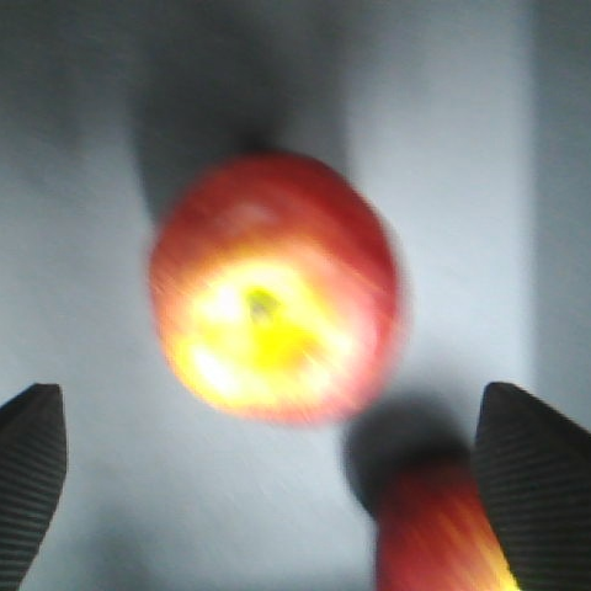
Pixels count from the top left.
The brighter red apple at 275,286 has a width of 6.5 centimeters.
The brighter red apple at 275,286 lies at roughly 14.4 centimeters from the camera.
